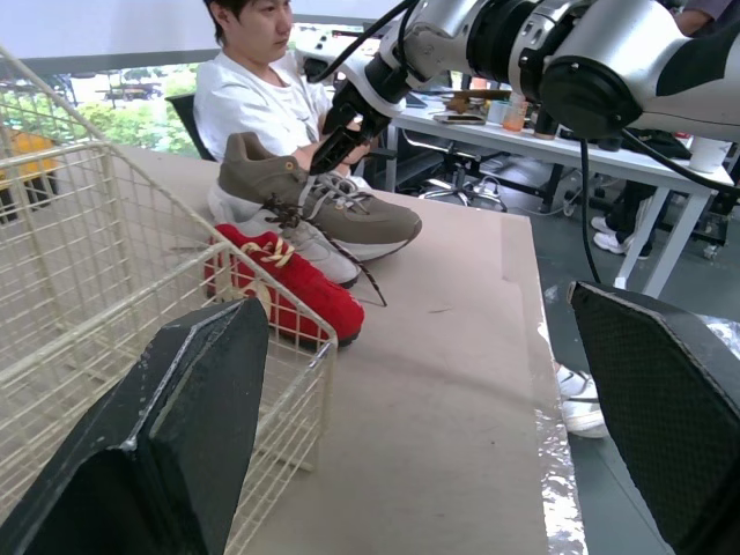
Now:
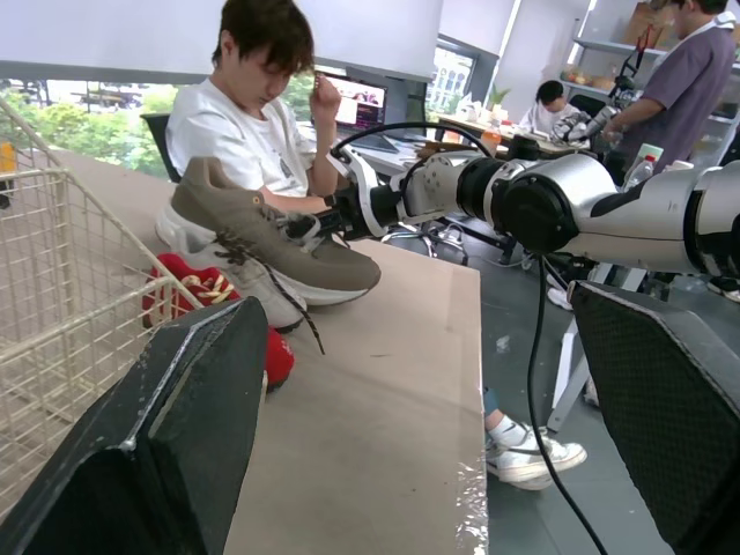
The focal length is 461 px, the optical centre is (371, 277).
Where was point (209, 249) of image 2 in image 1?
[259, 216]
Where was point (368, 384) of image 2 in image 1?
[430, 340]
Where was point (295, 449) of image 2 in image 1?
[366, 410]
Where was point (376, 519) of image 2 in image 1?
[458, 474]
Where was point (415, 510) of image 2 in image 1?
[497, 462]
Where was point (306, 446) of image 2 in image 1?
[377, 407]
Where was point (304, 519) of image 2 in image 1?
[385, 478]
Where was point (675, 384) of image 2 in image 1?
on the gripper
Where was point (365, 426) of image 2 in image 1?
[434, 382]
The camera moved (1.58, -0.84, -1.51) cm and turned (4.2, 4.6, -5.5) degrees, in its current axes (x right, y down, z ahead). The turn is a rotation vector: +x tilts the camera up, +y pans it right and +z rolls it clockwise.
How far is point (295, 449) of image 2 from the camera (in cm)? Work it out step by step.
In image 1: (366, 410)
Lens distortion: small
With the camera's turn undone = (366, 410) rotated by (-4.2, -4.6, 5.5) degrees = (314, 445)
Shift in x = 314 - 295 = 19 px
Pixels from centre = 314 - 371 = -57 px
Depth = (focal length * move right - pixels from centre * move ahead) / shift = (461 * 1.58 - (-57) * (-1.51)) / 19 = (728.38 - 86.07) / 19 = 642.31 / 19 = 33.8 cm
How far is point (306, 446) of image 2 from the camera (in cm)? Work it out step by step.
In image 1: (377, 407)
Lens distortion: small
With the camera's turn undone = (377, 407) rotated by (-4.2, -4.6, 5.5) degrees = (325, 443)
Shift in x = 325 - 306 = 19 px
Pixels from centre = 325 - 371 = -46 px
Depth = (focal length * move right - pixels from centre * move ahead) / shift = (461 * 1.58 - (-46) * (-1.51)) / 19 = (728.38 - 69.46) / 19 = 658.92 / 19 = 34.7 cm
